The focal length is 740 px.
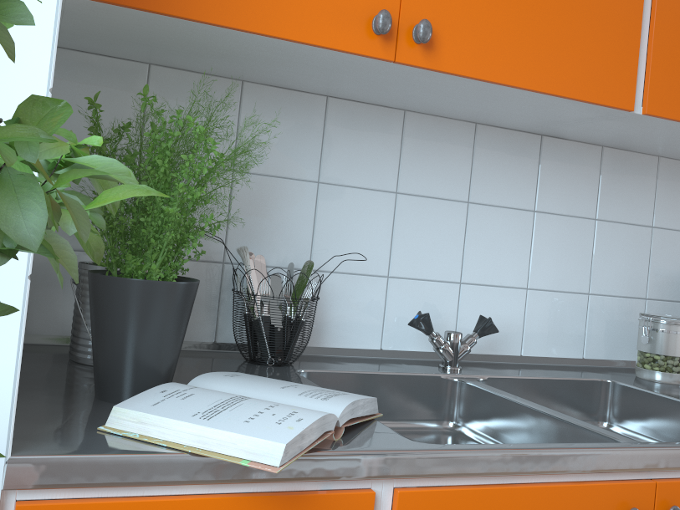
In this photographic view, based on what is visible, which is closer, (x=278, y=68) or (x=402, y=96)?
(x=278, y=68)

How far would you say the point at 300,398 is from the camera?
97cm

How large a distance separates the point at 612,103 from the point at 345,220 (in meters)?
0.58

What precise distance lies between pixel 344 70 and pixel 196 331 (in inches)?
23.1

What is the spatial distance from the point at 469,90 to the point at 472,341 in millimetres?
530

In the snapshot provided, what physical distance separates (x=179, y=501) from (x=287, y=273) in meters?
0.74

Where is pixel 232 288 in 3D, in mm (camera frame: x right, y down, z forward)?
(-217, 67, 1501)

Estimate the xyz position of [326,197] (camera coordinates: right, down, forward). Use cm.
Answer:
(-3, -12, 157)

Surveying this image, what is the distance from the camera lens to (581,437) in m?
1.19

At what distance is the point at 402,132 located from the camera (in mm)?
1636

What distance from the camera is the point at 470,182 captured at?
171cm

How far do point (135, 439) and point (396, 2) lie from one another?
0.80 meters

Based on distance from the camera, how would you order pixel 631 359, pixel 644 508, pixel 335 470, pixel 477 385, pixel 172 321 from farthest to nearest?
pixel 631 359 > pixel 477 385 > pixel 644 508 > pixel 172 321 > pixel 335 470

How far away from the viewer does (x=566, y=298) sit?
1835 millimetres

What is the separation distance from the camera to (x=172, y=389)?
94 cm

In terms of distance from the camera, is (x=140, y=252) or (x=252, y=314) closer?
(x=140, y=252)

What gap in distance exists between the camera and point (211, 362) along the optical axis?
136 cm

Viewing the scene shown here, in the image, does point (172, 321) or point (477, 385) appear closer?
point (172, 321)

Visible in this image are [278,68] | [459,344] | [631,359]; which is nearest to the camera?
[278,68]

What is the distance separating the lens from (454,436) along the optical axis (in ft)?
4.82

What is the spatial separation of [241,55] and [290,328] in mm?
524

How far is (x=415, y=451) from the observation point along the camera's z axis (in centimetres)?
91

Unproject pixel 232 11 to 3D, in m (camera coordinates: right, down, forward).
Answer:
(-0.16, -0.37, 1.10)
